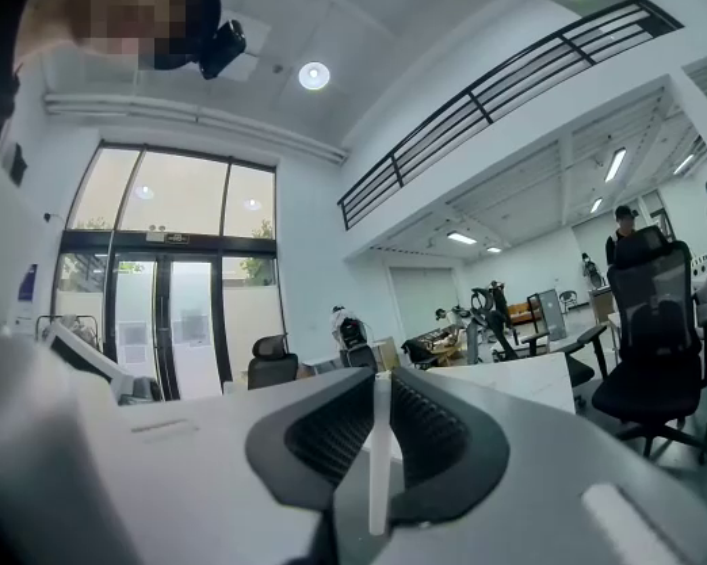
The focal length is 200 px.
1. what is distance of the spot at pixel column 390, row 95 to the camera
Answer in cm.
284.4 cm
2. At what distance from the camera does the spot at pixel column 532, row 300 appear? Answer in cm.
371.0 cm
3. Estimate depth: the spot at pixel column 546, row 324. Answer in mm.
2925 mm
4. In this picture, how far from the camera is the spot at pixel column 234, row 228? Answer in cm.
320.3 cm
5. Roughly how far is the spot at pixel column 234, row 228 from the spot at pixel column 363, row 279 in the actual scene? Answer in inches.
99.6 in
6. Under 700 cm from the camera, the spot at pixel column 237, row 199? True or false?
true
